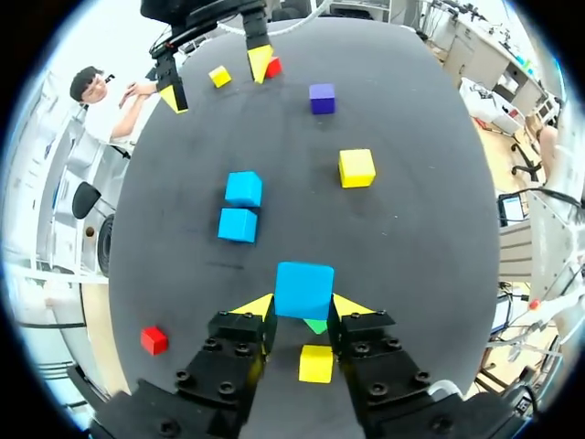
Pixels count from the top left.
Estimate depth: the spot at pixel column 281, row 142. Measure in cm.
The distance between the lens and the spot at pixel column 281, row 142 is 22.7 cm.

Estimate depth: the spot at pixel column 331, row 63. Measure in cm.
The distance between the lens and the spot at pixel column 331, row 63 is 25.2 cm.

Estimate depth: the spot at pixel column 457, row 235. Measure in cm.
The distance between the lens and the spot at pixel column 457, row 235 is 17.5 cm.

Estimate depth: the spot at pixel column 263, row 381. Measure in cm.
The distance between the lens and the spot at pixel column 263, row 381 is 17.1 cm.

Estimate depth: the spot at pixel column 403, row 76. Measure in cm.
The distance between the lens and the spot at pixel column 403, row 76 is 22.9 cm.

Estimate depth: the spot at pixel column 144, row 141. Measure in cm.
The distance between the lens and the spot at pixel column 144, row 141 is 28.5 cm.

